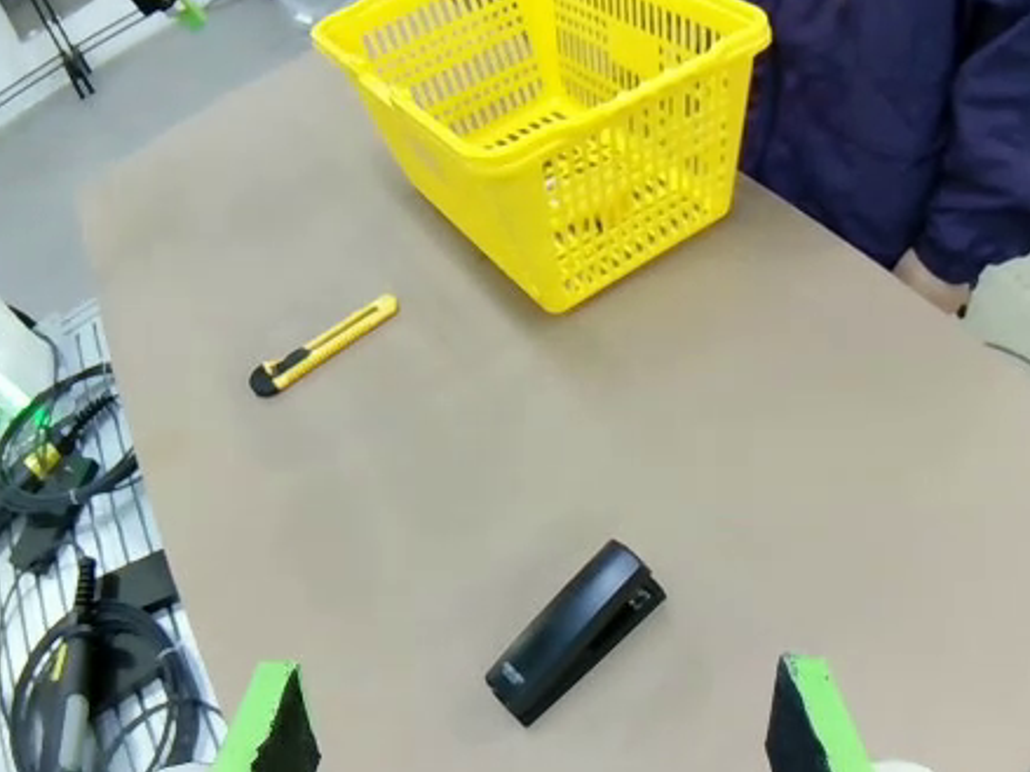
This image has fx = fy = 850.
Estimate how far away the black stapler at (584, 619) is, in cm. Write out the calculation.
Physical span: about 11.3 cm
Opposite edges: (501, 698), (644, 564)
Span in the image = sqrt((644 - 501)^2 + (698 - 564)^2) = 196 px
Depth = focal length * physical span / span in the image = 850 * 11.3 / 196 = 49.0 cm
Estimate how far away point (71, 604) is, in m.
0.79
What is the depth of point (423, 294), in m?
0.74
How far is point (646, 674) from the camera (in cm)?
48.7
